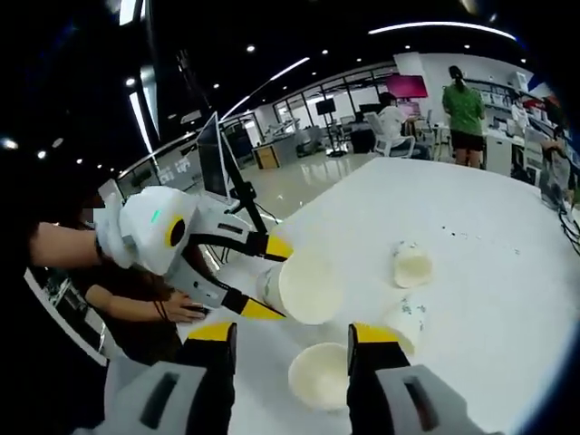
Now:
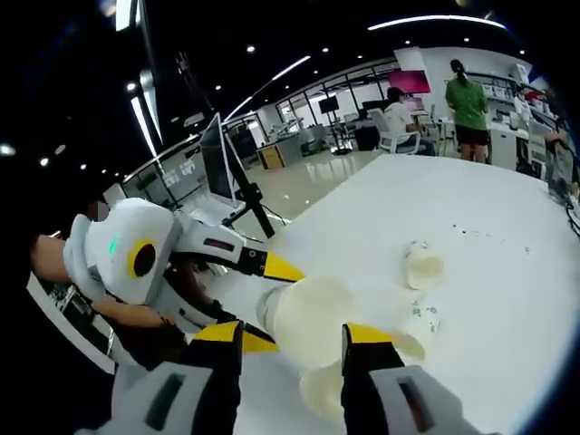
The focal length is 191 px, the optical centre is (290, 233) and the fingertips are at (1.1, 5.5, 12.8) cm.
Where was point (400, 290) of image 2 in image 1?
[388, 288]
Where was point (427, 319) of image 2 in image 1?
[417, 317]
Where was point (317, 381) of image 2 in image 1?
[305, 366]
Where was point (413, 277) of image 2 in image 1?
[401, 276]
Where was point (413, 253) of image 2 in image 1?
[401, 252]
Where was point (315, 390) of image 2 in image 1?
[303, 376]
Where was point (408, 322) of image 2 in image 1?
[397, 319]
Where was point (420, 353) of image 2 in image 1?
[410, 350]
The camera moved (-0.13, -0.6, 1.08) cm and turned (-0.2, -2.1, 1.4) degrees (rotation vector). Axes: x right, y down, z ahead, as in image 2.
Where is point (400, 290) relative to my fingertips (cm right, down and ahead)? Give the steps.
Same point in image 1: (388, 288)
Lens distortion: too large to triangulate
Depth ≈ 29.2 cm
Right of the camera ≈ 19.6 cm
Down from the camera ≈ 10.2 cm
Offset = (right, down, depth) - fingertips = (19.6, 10.2, 29.2) - (1.1, 5.5, 12.8) = (18.5, 4.7, 16.4) cm
Between the fingers? no
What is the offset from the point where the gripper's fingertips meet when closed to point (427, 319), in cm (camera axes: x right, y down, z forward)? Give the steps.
Same point in image 1: (417, 317)
Lens distortion: too large to triangulate
Depth ≈ 17.6 cm
Right of the camera ≈ 17.0 cm
Down from the camera ≈ 10.8 cm
Offset = (right, down, depth) - fingertips = (17.0, 10.8, 17.6) - (1.1, 5.5, 12.8) = (15.9, 5.3, 4.8) cm
Between the fingers? no
